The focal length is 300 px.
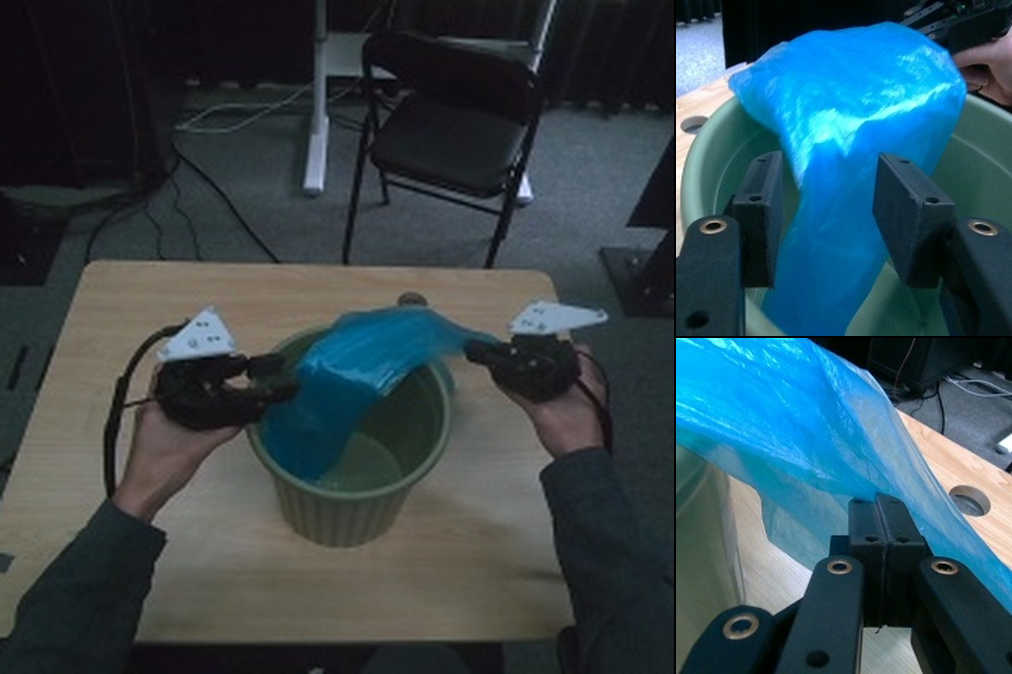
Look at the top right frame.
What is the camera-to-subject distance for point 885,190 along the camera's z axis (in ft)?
0.327

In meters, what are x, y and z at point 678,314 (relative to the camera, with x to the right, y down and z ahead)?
(-0.026, 0.023, 0.045)

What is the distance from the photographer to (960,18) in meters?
0.266

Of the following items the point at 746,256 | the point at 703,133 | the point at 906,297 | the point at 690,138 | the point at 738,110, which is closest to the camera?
the point at 746,256

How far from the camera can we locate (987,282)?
0.058m

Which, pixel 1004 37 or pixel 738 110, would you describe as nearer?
pixel 738 110

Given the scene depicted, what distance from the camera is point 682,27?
214.4 cm

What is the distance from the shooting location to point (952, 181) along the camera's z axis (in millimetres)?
255

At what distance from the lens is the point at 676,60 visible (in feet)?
5.813

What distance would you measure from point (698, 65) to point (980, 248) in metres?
2.060

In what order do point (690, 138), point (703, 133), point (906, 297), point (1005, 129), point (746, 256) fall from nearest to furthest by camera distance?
point (746, 256) < point (703, 133) < point (1005, 129) < point (906, 297) < point (690, 138)

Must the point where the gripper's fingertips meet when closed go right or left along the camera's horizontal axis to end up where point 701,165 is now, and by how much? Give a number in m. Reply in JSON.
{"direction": "left", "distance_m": 0.061}

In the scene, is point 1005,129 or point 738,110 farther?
point 1005,129

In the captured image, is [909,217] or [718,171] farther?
[718,171]

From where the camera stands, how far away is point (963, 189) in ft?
0.817

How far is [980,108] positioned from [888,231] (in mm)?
166

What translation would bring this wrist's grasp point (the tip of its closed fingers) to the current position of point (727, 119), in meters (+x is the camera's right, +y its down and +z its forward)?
(-0.061, -0.035, 0.054)

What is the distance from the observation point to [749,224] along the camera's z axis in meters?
0.072

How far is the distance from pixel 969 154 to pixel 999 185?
0.031m

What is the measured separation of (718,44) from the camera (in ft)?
6.696

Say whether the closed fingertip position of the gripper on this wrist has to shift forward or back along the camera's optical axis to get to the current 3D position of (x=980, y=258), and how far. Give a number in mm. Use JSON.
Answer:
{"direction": "back", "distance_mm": 50}

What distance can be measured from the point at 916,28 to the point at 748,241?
0.286 m

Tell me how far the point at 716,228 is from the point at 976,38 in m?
0.279

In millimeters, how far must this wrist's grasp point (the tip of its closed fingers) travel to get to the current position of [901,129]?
58

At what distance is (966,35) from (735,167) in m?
0.221

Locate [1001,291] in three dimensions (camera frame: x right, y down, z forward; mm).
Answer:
(27, 21, 56)

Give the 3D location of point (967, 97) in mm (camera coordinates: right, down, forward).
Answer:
(87, -51, 231)
